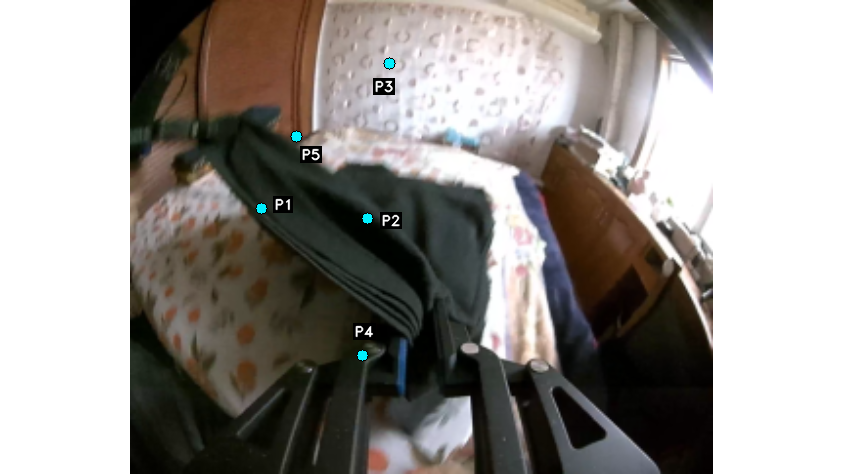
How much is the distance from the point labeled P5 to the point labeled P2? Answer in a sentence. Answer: Measured point to point, the point labeled P5 and the point labeled P2 are 1.425 metres apart.
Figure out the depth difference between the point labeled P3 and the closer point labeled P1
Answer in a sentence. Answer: How much farther the point labeled P3 is than the point labeled P1 from the camera: 1.309 metres.
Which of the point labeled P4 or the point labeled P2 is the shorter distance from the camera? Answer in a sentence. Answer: Of the two, the point labeled P4 and the point labeled P2, the one nearest the camera is the point labeled P4.
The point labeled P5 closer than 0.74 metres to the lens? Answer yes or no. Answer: no
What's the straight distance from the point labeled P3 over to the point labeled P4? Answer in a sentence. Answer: The point labeled P4 lies at a distance from the point labeled P3 of about 2.074 metres.
